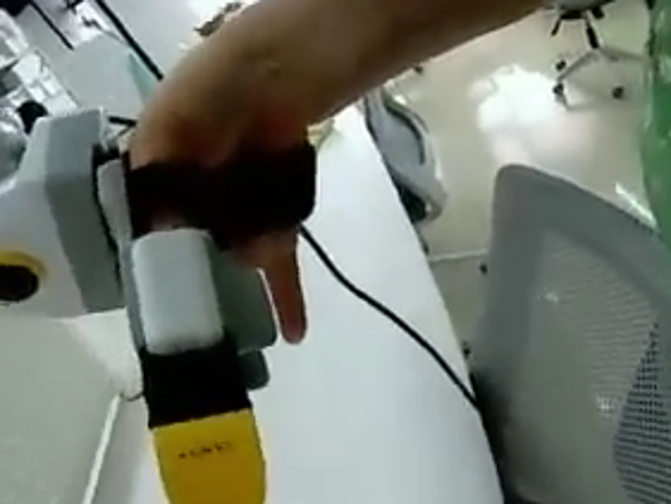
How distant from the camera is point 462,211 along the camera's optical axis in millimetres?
1952

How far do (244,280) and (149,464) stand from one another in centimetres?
43.3

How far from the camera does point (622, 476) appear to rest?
0.230 meters

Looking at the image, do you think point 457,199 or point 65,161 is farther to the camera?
point 457,199

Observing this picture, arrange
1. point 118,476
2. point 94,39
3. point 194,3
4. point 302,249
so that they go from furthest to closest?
point 194,3 > point 94,39 > point 302,249 > point 118,476

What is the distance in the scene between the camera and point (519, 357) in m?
0.335

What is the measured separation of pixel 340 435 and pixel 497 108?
249.9cm

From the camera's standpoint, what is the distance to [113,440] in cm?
53.9

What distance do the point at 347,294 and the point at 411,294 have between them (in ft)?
0.269

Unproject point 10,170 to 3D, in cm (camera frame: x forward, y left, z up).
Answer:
(15.3, 11.3, 3.5)

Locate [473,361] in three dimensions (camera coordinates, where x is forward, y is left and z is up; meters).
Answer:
(0.404, -0.117, -0.087)

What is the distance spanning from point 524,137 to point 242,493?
7.807ft

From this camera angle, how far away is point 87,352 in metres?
0.586

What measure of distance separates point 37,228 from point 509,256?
0.282 meters

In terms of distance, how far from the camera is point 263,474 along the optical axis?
4.46 inches

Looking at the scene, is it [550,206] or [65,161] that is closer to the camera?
[65,161]

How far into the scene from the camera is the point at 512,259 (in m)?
0.328

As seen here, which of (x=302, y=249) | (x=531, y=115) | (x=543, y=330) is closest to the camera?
(x=543, y=330)

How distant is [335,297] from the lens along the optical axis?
570mm

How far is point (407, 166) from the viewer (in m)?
1.098

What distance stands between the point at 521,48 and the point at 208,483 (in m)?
3.601

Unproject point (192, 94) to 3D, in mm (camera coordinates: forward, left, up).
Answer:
(177, 50, 60)
